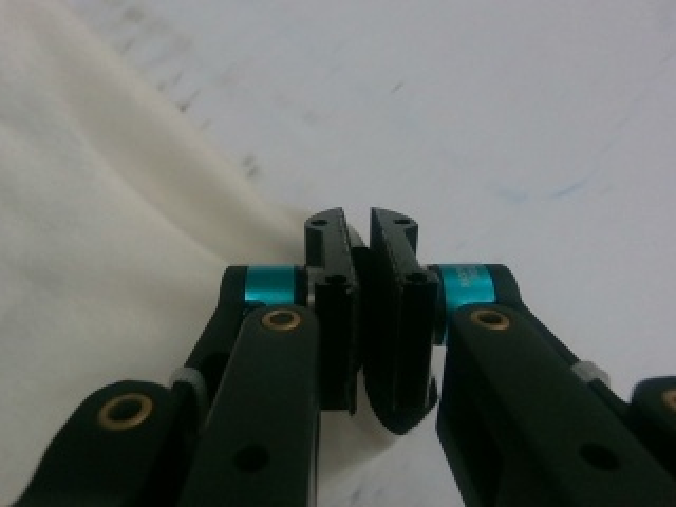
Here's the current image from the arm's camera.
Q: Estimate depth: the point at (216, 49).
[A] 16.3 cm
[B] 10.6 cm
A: A
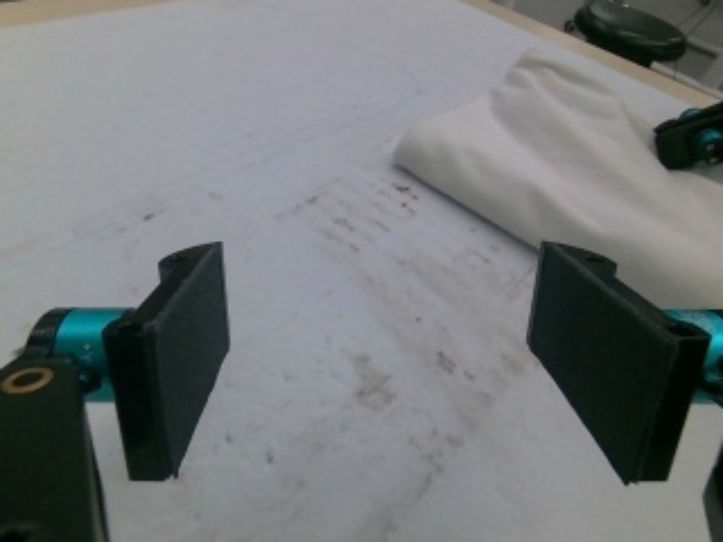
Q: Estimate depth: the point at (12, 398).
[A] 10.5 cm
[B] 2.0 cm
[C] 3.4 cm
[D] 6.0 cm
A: D
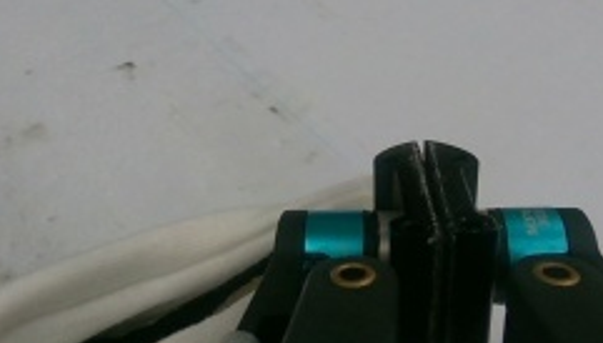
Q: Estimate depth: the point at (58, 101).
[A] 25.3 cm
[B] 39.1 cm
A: A
